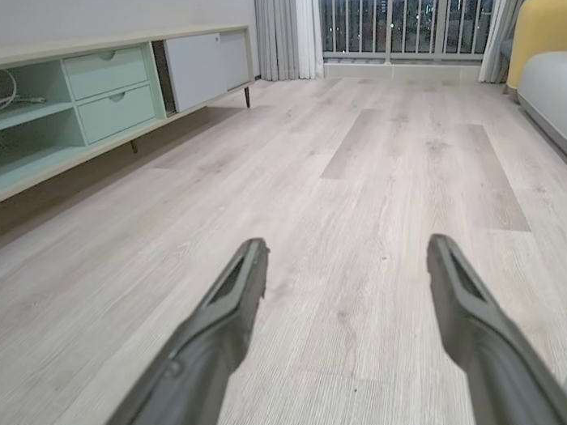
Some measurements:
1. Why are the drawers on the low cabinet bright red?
They aren't red; they're pale green.
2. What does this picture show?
A two-fingered gripper is held above a pale wood-look floor in a living room, with a low cabinet on the left, part of a sofa on the right, and curtains and a railing at the far end.
3. Is the gap between the camera and the balcony railing at (405, 6) smaller than 5 ft?
no
4. Now find how far the low media console at (28, 112) is from the spot at (524, 291). (Unit: feet) A rough figure will do. Digits only.
5
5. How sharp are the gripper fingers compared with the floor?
The gripper fingers look rather soft and blurry, while the floor's grain is fairly clear.
